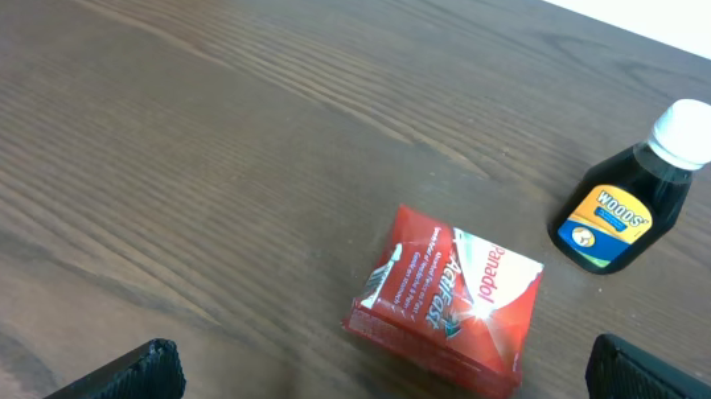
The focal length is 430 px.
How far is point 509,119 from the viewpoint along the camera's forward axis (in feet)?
1.170

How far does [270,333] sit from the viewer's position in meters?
0.217

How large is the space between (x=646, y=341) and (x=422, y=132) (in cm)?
20.1

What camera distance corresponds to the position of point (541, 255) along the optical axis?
0.882 ft

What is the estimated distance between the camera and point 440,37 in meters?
0.429

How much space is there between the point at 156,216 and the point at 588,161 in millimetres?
316

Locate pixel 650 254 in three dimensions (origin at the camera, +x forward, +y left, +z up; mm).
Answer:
(281, -201, -37)

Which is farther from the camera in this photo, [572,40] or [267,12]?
[572,40]

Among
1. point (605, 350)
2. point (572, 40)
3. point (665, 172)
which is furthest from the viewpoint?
point (572, 40)

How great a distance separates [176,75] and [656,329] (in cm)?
37.3

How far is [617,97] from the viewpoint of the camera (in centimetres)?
40.2

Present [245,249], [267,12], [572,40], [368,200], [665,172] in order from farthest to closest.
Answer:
1. [572,40]
2. [267,12]
3. [368,200]
4. [245,249]
5. [665,172]

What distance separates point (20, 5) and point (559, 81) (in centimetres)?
48.1

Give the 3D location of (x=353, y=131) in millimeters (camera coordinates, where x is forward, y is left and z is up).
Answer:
(322, 1, 51)

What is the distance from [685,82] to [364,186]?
15.53 inches

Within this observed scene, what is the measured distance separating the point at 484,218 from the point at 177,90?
0.242m

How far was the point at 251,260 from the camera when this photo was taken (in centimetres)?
24.3

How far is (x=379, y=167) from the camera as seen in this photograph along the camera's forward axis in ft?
0.990

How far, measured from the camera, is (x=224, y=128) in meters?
0.307

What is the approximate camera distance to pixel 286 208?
0.882ft

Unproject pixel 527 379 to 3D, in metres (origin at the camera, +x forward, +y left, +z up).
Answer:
(0.217, -0.090, -0.094)

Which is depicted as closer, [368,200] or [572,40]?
[368,200]

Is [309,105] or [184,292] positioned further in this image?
[309,105]
